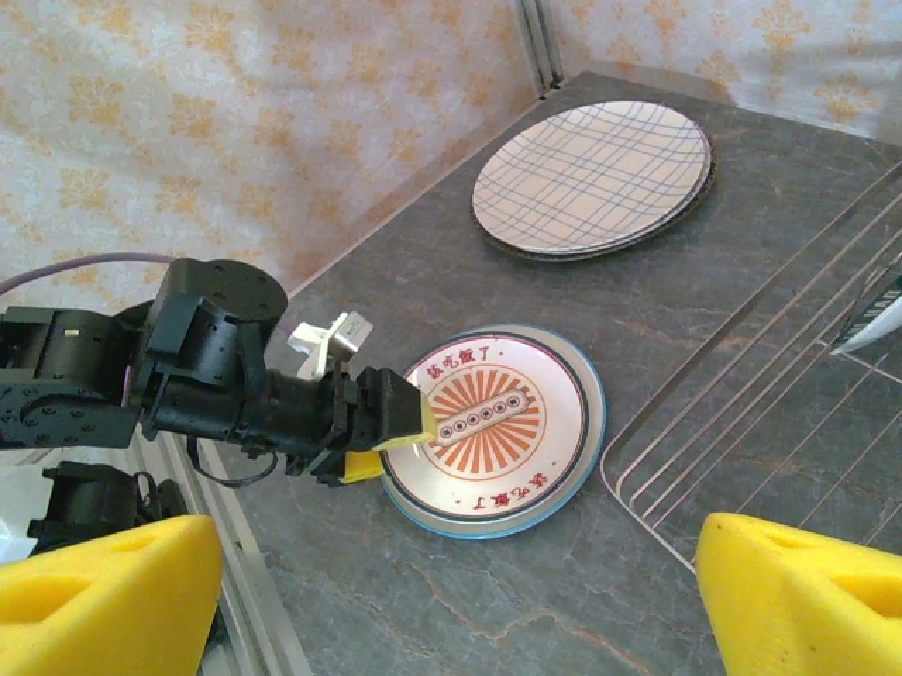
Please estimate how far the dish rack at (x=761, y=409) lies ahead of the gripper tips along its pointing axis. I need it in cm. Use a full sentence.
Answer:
The along-axis distance from the fingertips to the dish rack at (x=761, y=409) works out to 28.1 centimeters.
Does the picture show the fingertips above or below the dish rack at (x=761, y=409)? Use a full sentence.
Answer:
The fingertips appear below the dish rack at (x=761, y=409) in the picture.
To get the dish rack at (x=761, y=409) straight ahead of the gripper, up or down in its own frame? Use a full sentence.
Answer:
In the gripper's frame, pointing straight at the dish rack at (x=761, y=409) requires the gripper to move down.
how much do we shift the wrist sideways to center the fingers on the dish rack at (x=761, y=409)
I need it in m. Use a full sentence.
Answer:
In the left-right direction, the dish rack at (x=761, y=409) is displaced from the claw by 0.232 meters to the right.
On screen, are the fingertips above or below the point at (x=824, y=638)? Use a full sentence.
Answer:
In the 2D image, the fingertips are above the point at (x=824, y=638).
